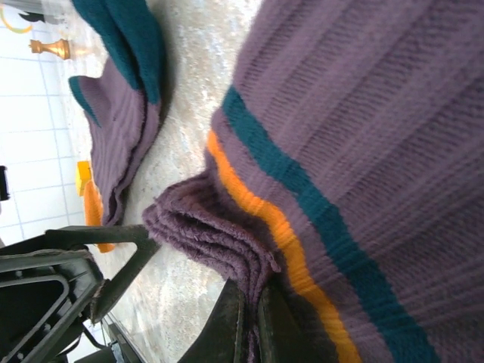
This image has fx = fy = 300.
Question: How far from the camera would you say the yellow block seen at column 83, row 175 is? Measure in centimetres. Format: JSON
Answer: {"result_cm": 44.8}

